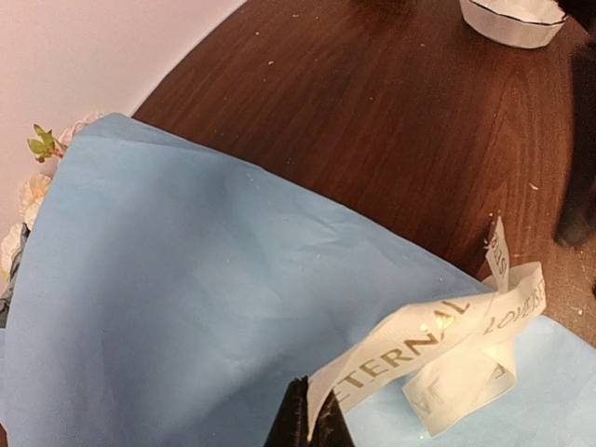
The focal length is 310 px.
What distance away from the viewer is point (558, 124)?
0.212m

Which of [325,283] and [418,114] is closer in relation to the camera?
[325,283]

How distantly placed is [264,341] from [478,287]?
11.9 centimetres

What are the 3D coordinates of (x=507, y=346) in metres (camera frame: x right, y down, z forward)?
(0.090, 0.050, 0.113)

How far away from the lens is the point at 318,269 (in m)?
0.166

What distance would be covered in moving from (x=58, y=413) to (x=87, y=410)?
0.053ft

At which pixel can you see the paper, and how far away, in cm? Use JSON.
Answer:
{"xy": [186, 279], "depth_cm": 14.7}

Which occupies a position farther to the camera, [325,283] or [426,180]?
[426,180]

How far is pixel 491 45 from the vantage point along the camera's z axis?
0.266 m

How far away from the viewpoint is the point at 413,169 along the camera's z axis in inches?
8.94

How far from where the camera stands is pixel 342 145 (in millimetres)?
251

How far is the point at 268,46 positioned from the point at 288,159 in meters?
0.192

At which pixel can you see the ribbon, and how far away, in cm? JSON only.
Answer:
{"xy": [419, 349], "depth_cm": 9.2}

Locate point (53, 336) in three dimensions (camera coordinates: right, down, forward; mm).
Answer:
(-115, 47, 106)

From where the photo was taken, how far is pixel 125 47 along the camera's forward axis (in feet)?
1.079

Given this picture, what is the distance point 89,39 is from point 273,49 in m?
0.244

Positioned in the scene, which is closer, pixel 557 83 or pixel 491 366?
pixel 491 366

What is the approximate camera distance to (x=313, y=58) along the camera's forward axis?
0.309m

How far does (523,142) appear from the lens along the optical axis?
21.3cm
